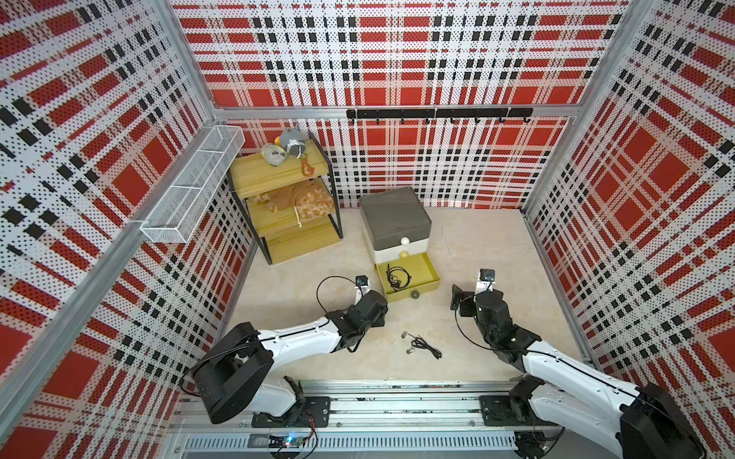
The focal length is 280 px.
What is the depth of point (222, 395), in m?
0.422
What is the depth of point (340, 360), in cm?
84.5
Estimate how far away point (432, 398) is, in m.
0.783
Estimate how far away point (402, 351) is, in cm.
85.7
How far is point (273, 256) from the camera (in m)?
1.077
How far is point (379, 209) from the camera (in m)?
0.949
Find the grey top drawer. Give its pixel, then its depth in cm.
(394, 216), 92.6 cm
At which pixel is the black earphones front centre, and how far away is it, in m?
(418, 342), 0.867 m
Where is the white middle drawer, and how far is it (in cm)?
(389, 252), 92.9 cm
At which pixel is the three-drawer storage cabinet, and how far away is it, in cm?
(398, 227), 89.4 cm
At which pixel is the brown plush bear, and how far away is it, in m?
(313, 198), 0.904 m
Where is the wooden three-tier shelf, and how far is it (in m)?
(287, 192), 0.913 m
